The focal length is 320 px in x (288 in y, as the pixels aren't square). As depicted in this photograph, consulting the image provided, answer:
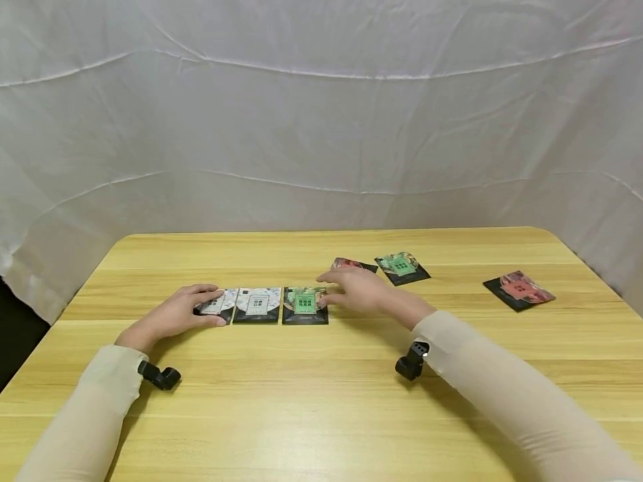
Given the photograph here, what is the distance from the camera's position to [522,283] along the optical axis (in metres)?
0.633

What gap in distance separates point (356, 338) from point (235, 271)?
291mm

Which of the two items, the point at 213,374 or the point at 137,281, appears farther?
the point at 137,281

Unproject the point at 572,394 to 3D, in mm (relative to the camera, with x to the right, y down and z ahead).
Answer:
(342, 231, 463)

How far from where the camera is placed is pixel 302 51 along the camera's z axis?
1.698ft

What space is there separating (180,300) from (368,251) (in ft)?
1.321

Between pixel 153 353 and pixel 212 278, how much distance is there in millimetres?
188

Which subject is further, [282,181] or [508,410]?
[282,181]

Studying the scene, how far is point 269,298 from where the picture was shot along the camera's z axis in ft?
1.952

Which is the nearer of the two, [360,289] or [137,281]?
[360,289]

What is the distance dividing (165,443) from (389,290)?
1.217ft

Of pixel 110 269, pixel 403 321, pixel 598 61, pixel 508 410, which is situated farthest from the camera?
pixel 110 269

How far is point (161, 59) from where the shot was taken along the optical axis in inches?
20.13

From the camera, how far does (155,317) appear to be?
46.0 cm

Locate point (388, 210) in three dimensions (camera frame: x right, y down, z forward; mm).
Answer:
(153, -77, 749)

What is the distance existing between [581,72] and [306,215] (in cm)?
54.8

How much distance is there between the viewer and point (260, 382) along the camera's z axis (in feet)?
1.528

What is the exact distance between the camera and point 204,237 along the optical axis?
737mm

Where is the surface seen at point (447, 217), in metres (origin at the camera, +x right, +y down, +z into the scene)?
(0.292, -0.061, 0.765)

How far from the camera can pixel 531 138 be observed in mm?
622

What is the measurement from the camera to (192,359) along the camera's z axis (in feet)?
1.629

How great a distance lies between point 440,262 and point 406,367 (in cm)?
30.5

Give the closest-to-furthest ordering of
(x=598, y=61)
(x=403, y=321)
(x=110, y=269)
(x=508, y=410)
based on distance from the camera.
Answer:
(x=508, y=410), (x=403, y=321), (x=598, y=61), (x=110, y=269)
